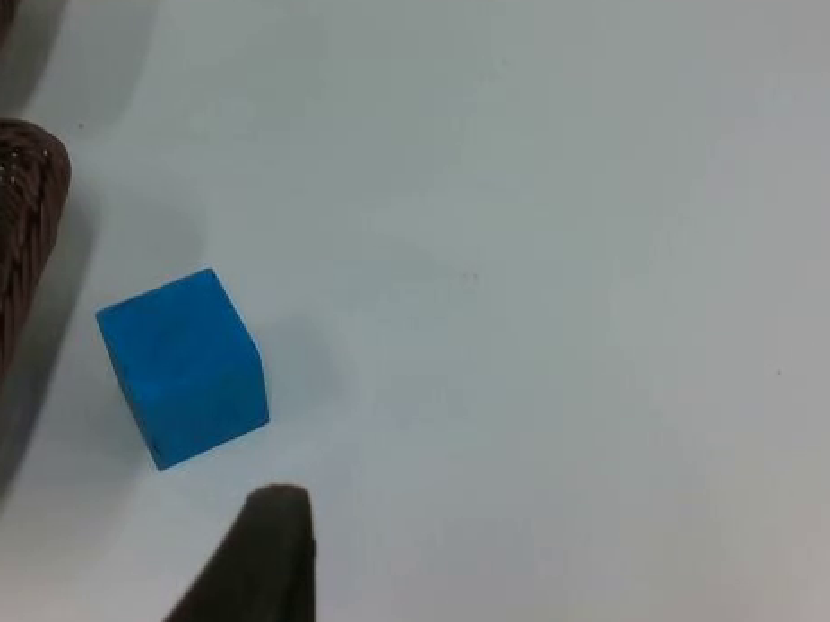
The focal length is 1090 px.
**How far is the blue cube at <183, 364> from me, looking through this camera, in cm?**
It's roughly 40.7 cm from the lens.

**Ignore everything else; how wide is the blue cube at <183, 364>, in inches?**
Just about 2.0 in.

